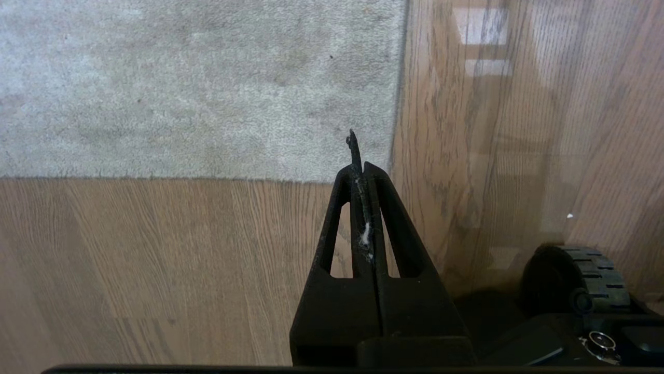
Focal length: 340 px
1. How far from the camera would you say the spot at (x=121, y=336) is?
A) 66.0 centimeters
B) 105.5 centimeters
A
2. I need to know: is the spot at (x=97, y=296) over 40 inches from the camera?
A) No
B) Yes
A
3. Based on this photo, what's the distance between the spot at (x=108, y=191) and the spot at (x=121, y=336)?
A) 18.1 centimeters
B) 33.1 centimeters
B
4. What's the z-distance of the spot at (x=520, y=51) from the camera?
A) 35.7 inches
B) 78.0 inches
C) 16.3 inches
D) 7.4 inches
C
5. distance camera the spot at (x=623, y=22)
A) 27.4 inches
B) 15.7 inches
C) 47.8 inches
B
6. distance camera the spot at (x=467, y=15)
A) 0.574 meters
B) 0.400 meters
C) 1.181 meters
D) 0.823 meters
B
